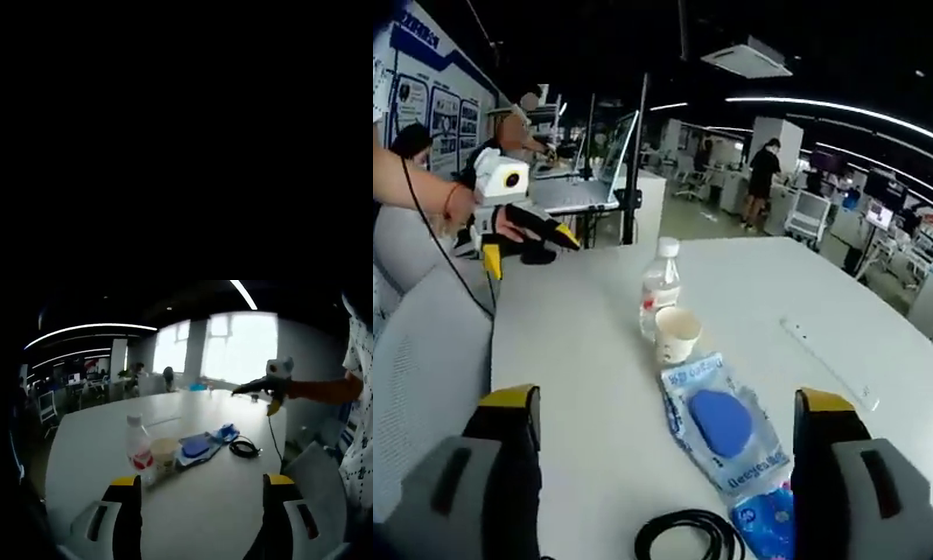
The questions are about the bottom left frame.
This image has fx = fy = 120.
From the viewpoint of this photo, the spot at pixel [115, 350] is 3.725 meters away.
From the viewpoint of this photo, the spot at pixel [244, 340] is 2.083 meters away.
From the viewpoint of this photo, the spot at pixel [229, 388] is 2.650 meters away.
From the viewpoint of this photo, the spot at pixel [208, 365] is 2.834 meters away.
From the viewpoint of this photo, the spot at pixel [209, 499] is 0.256 meters away.
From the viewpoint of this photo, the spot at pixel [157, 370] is 4.011 meters away.
